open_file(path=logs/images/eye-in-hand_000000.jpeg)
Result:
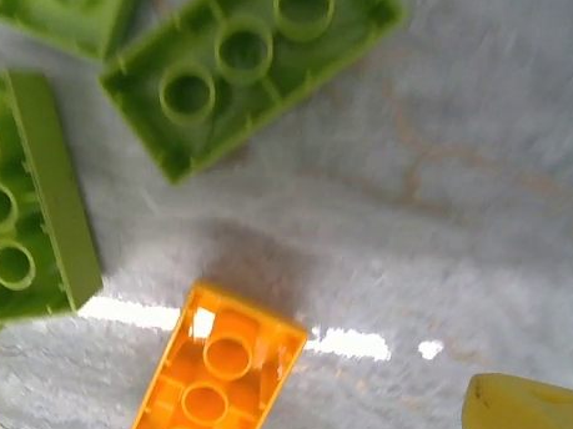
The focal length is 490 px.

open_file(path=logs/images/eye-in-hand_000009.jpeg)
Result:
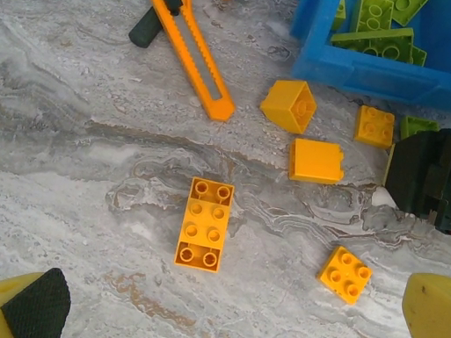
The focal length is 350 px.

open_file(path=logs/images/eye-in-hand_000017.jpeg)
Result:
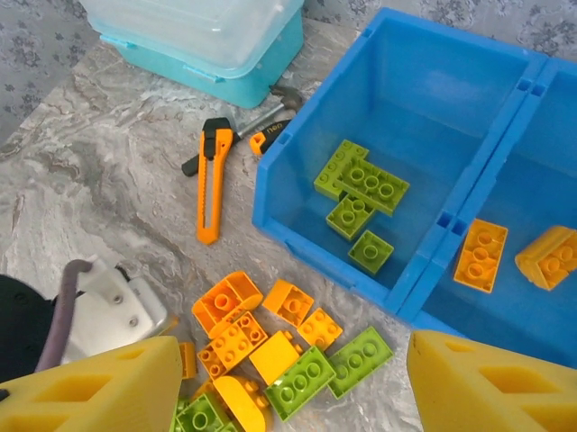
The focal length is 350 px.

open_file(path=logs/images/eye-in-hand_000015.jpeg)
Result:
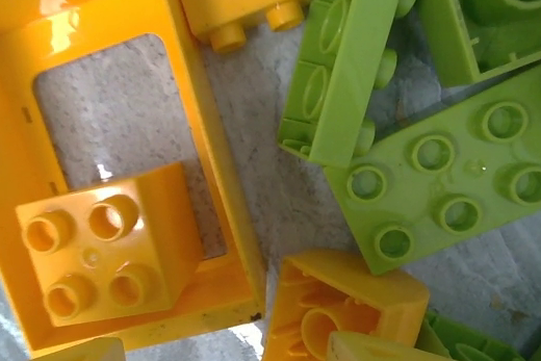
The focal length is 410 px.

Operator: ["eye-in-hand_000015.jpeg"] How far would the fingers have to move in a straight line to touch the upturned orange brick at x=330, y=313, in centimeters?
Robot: 2.8 cm.
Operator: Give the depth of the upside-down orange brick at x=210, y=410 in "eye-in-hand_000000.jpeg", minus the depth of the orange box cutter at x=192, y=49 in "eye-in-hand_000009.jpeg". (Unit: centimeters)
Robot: -15.8 cm.
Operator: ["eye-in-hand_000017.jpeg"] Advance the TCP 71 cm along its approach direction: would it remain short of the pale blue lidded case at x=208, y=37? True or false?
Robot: False.
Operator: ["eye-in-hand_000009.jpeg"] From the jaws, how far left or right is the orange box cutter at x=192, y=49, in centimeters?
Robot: 3.4 cm to the left.
